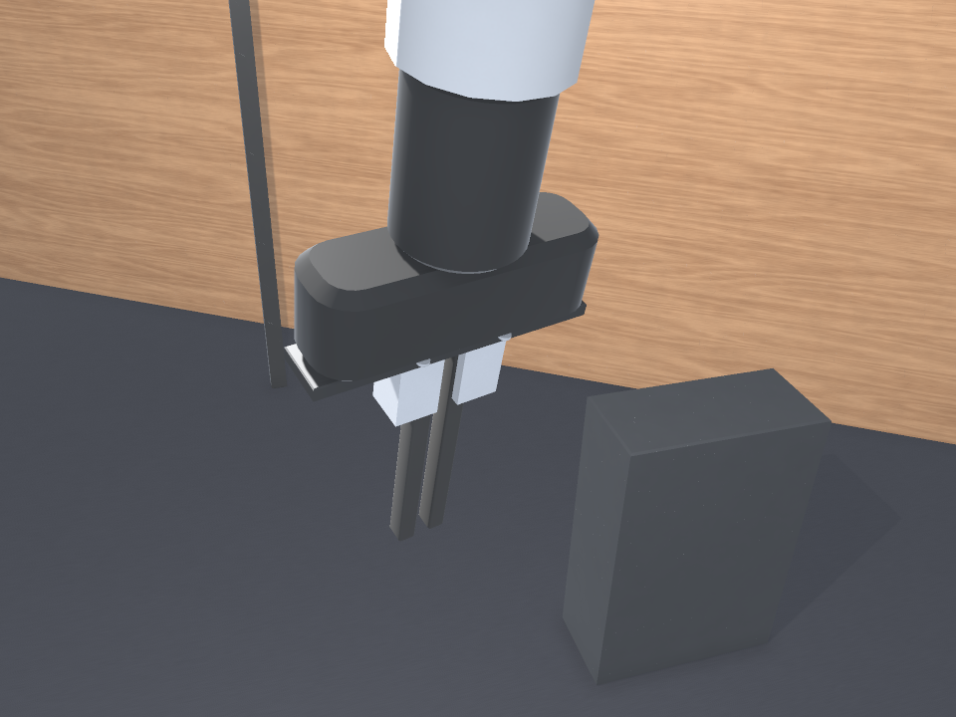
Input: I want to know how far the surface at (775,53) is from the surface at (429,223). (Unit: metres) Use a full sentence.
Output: The estimated distance from the surface at (429,223) to the surface at (775,53) is 2.32 meters.
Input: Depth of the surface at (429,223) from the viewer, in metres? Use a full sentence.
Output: The camera's distance to the surface at (429,223) comes out to 0.27 meters.
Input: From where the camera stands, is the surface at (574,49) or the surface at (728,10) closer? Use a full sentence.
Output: In this photo, of the surface at (574,49) and the surface at (728,10), the one closer to the camera is the surface at (574,49).
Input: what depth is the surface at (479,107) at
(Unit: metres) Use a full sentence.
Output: The distance between the lens and the surface at (479,107) is 0.24 meters.
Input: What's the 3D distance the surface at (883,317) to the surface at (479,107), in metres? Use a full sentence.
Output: The surface at (883,317) and the surface at (479,107) are 2.62 meters apart.
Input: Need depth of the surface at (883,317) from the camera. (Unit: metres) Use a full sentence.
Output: The depth of the surface at (883,317) is 2.57 meters.
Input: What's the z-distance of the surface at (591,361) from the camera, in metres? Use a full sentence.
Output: From the viewpoint of this photo, the surface at (591,361) is 2.92 meters away.
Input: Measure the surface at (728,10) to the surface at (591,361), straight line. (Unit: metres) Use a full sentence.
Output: A string stretched from the surface at (728,10) to the surface at (591,361) would measure 1.14 meters.
